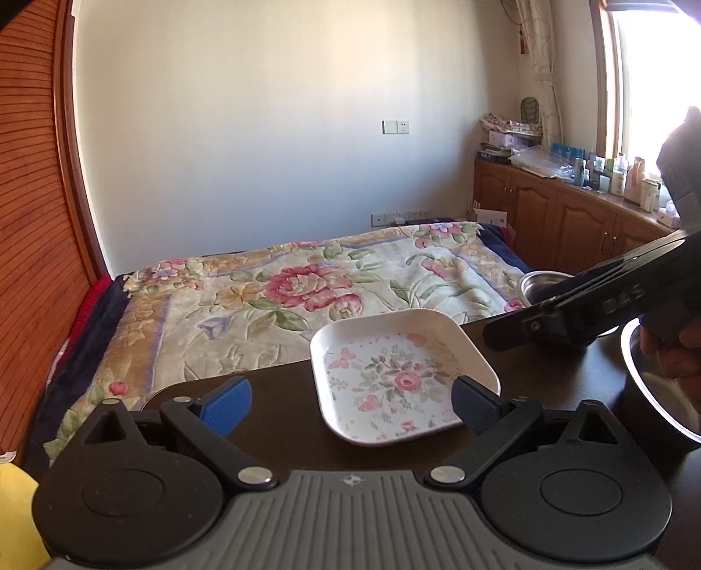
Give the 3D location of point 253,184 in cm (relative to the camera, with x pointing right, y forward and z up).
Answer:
(-57.1, 170.6, 68.1)

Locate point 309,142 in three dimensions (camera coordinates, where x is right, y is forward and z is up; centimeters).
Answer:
(-24.8, 167.2, 91.4)

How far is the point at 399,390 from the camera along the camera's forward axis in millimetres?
266

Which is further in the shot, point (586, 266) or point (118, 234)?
point (118, 234)

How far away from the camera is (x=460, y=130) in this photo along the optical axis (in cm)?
182.8

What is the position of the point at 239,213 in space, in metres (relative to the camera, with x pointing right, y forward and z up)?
(-0.663, 1.766, 0.526)

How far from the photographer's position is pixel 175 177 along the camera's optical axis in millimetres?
1549

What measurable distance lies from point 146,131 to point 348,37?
4.124ft

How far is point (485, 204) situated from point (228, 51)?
1845mm

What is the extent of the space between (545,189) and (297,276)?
1357 millimetres

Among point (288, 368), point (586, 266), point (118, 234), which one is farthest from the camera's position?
point (118, 234)

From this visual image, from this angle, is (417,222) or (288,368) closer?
(288,368)

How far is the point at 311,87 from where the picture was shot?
1509 mm

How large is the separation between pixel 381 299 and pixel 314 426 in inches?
26.49

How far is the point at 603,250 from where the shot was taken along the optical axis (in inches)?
44.83

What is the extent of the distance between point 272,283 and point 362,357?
2.433 ft

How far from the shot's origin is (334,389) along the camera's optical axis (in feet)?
0.88

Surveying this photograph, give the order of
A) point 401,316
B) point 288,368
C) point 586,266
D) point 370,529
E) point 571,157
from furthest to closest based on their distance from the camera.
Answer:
point 571,157 > point 586,266 > point 401,316 > point 288,368 > point 370,529

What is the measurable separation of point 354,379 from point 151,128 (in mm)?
1873

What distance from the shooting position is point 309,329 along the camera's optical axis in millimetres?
784

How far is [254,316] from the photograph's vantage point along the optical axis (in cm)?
83.2

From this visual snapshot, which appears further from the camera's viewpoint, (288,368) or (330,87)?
(330,87)

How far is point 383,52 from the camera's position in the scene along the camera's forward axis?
1480 mm
